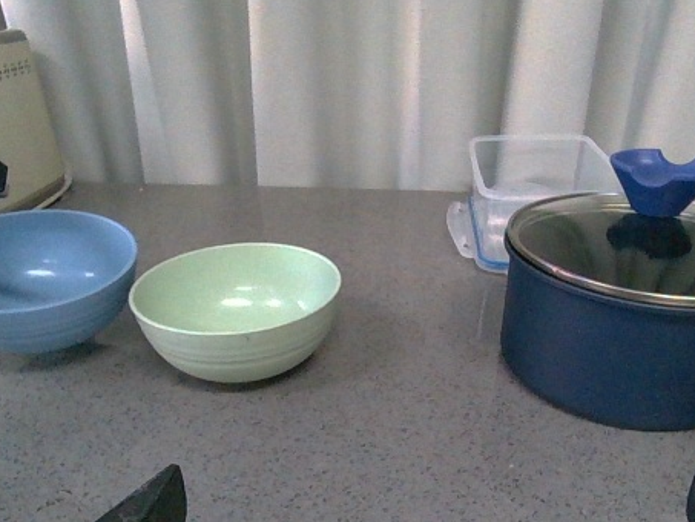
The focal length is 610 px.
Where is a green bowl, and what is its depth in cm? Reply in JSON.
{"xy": [237, 313], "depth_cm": 45.0}
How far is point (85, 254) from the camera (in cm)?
45.9
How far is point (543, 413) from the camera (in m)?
0.37
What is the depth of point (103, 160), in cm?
78.1
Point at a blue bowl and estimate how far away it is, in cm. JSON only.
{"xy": [48, 275], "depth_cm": 46.3}
